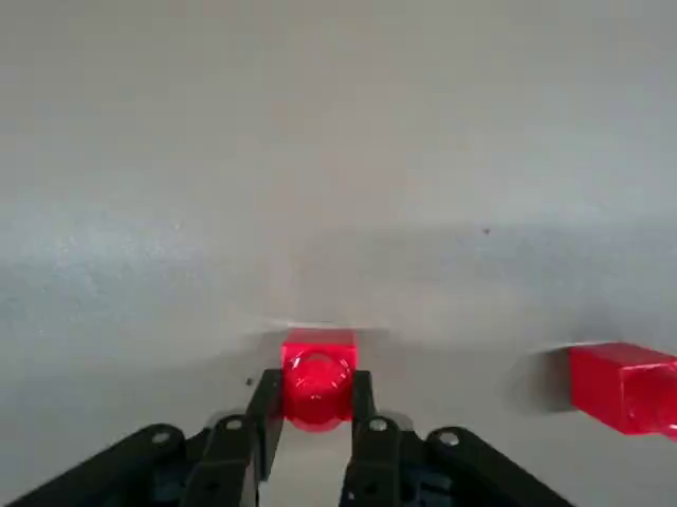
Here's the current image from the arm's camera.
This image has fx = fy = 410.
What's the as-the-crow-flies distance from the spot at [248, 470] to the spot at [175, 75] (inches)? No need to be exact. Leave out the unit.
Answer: 7
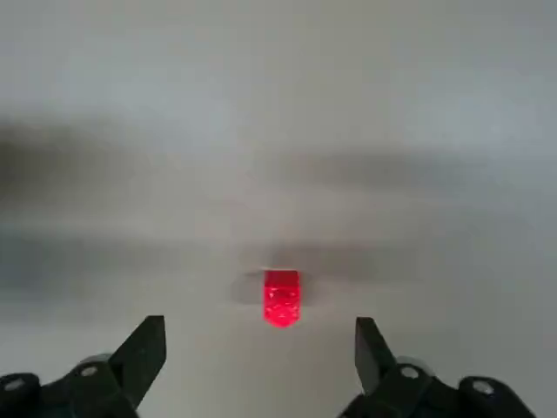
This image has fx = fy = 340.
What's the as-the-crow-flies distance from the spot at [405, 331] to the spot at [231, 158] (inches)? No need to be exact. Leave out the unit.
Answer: 9
